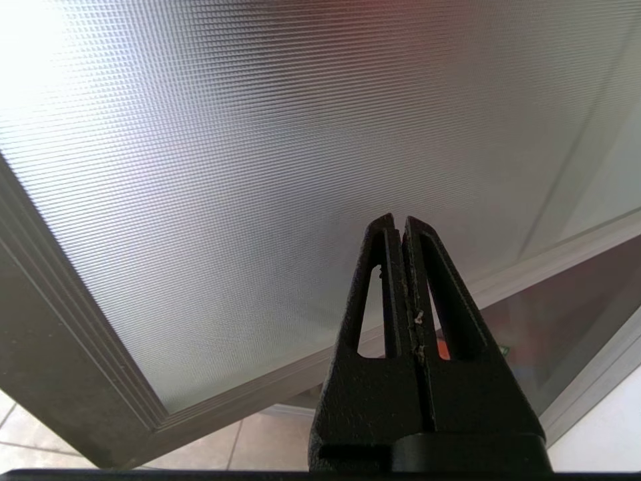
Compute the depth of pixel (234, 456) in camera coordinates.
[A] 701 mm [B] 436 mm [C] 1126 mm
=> [C]
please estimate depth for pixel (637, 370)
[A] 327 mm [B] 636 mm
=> [B]
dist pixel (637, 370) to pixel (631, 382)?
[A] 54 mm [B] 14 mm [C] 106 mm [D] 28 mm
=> [D]
